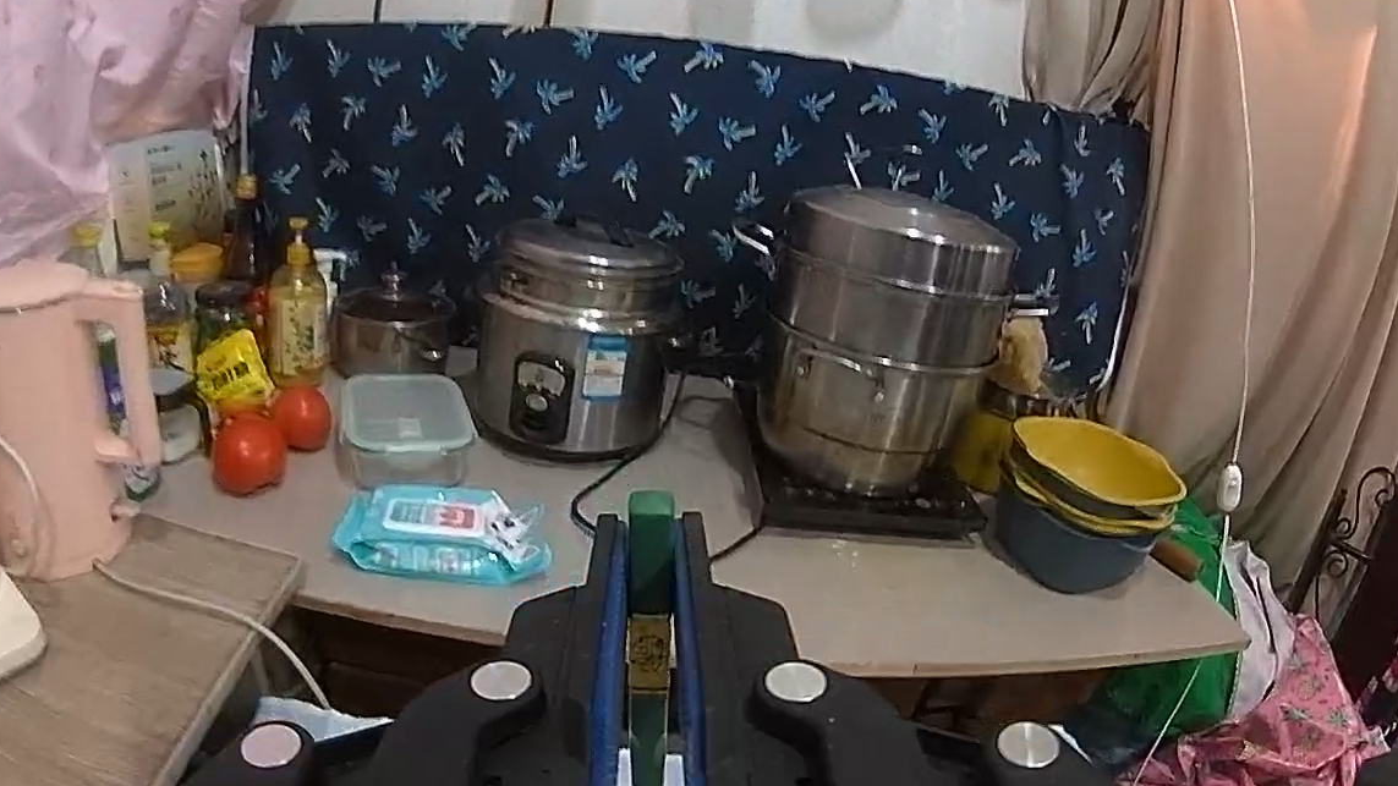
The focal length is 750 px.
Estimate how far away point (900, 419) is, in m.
0.789
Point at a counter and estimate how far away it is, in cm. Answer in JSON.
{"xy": [893, 622], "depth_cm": 67.7}
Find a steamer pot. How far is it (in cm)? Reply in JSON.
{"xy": [883, 340], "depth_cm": 76.7}
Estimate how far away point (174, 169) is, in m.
0.899
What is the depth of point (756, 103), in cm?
103.6
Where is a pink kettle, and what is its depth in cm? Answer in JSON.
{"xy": [49, 402], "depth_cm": 44.9}
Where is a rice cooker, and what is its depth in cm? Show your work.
Position in the image: (581, 353)
Edge pixels: (480, 325), (664, 358)
Size in the image = √((664 − 480)² + (358 − 325)²) = 187 px
Real size ≈ 22.2 cm
Distance = focal length × real size ÷ size in the image = 750 × 22.2 ÷ 187 = 89.0 cm
